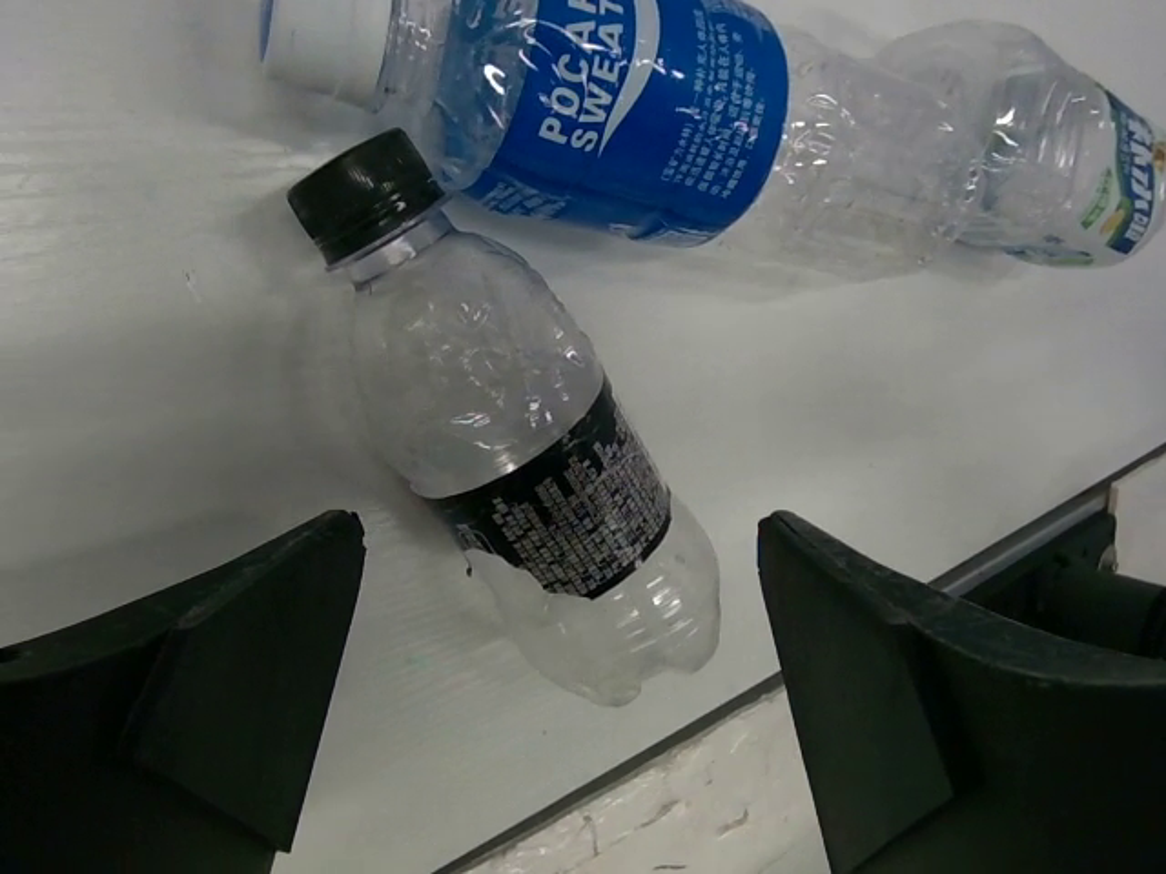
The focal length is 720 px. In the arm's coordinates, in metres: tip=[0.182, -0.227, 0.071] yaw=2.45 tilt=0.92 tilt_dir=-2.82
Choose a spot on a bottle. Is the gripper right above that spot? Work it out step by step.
Bottle: at (492, 408)
Going straight down, the gripper lands at: (534, 514)
Error right in the image ≈ -0.008 m
Error up in the image ≈ 0.024 m
Image right, in the arm's axes = (cos(yaw), sin(yaw)) = (cos(2.45), sin(2.45)) = (-0.770, 0.638)
Image up, in the arm's axes = (-sin(yaw), cos(yaw)) = (-0.638, -0.770)
Move = error right · image right + error up · image up = -0.008 · (-0.770, 0.638) + 0.024 · (-0.638, -0.770) = (-0.009, -0.024) m
New position = tip + move = (0.182, -0.227) + (-0.009, -0.024) = (0.173, -0.251) m
Distance to move = √((-0.009)² + (-0.024)²) = 0.026 m
Lined up (within 0.02 m)? 0.026 ≥ 0.02, so no
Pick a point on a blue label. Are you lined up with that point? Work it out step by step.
Blue label: at (645, 128)
Going straight down, the gripper lands at: (534, 514)
Error right in the image ≈ 0.025 m
Error up in the image ≈ 0.083 m
Image right, in the arm's axes = (cos(yaw), sin(yaw)) = (cos(2.45), sin(2.45)) = (-0.770, 0.638)
Image up, in the arm's axes = (-sin(yaw), cos(yaw)) = (-0.638, -0.770)
Move = error right · image right + error up · image up = 0.025 · (-0.770, 0.638) + 0.083 · (-0.638, -0.770) = (-0.072, -0.048) m
New position = tip + move = (0.182, -0.227) + (-0.072, -0.048) = (0.110, -0.275) m
Distance to move = √((-0.072)² + (-0.048)²) = 0.087 m
Lined up (within 0.02 m)? 0.087 ≥ 0.02, so no
